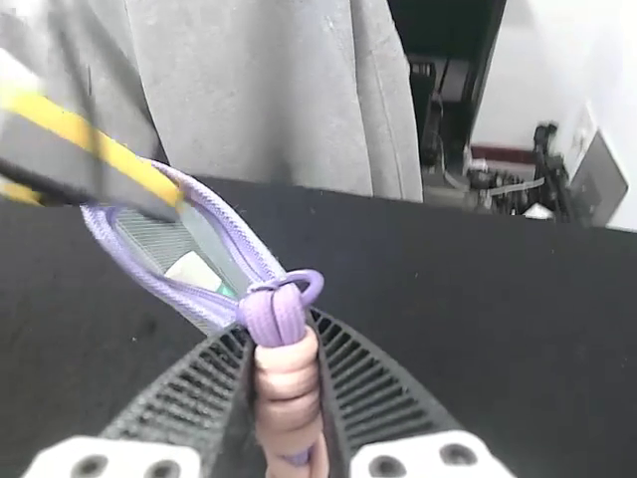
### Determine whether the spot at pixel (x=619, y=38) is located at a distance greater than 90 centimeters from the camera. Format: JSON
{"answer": true}

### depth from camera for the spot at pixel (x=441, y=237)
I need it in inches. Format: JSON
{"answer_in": 17.4}

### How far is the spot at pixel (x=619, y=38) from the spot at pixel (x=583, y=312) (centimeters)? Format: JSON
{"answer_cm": 110.0}

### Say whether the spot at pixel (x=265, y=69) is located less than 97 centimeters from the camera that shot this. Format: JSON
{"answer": true}

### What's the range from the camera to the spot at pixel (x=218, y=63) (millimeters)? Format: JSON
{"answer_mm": 530}

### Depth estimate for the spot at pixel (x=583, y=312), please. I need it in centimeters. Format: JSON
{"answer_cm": 37.8}

